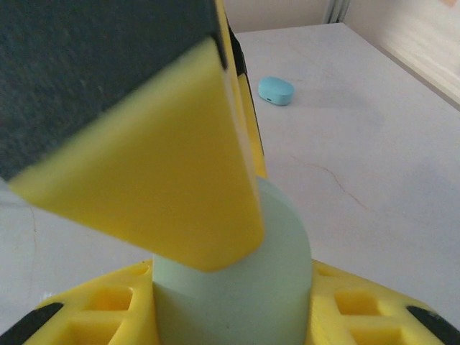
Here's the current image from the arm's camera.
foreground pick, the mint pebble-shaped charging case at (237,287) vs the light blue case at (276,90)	the mint pebble-shaped charging case
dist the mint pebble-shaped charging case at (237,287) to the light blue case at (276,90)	41.6 centimetres
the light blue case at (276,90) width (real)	5.8 centimetres
